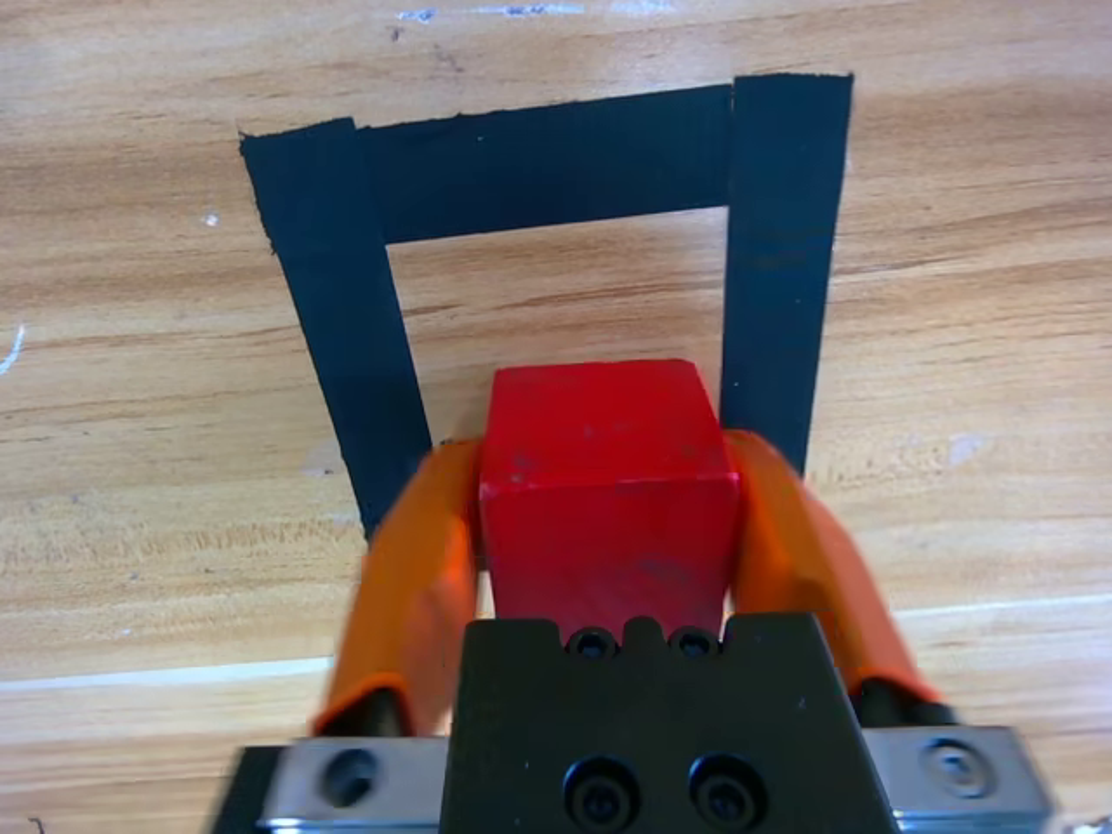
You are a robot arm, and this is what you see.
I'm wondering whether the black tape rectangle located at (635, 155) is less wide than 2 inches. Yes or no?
yes
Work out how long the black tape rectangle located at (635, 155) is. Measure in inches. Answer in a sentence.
Tip to tip, the black tape rectangle located at (635, 155) measures about 2.4 inches.
